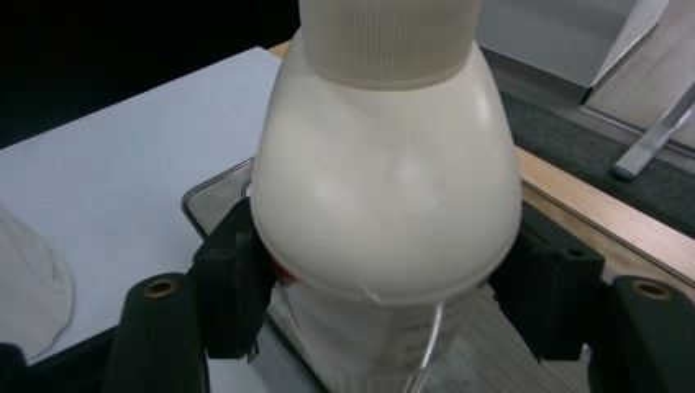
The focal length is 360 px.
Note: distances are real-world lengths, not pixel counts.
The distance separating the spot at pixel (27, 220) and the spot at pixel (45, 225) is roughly 18 mm.
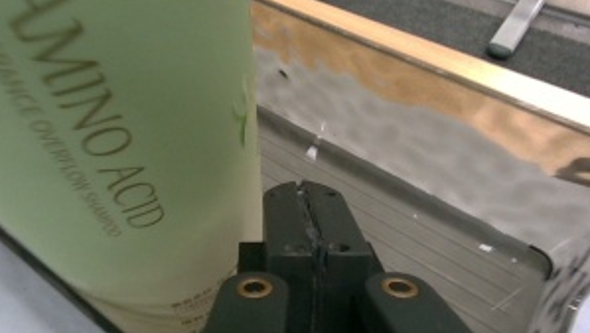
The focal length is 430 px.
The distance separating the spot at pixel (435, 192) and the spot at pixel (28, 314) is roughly 211 mm.
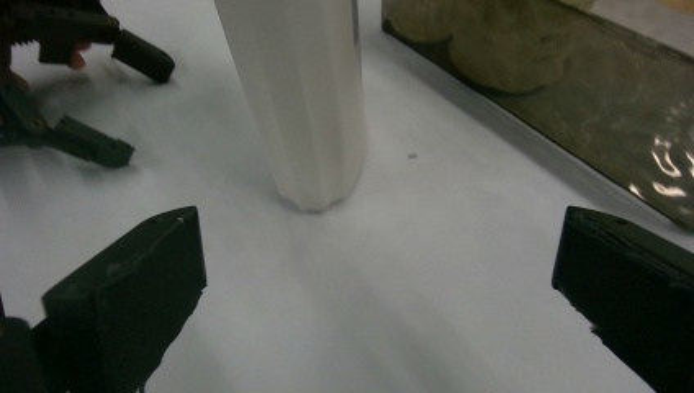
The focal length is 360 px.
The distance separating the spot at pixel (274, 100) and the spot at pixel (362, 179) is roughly 84 mm.
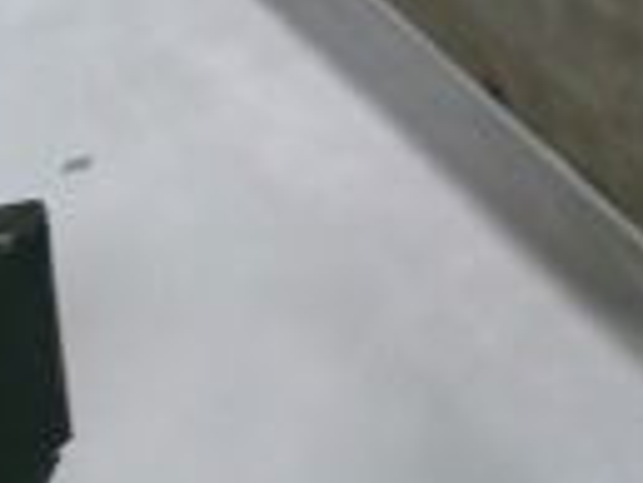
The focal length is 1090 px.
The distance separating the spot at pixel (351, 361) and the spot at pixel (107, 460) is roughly 46 mm.
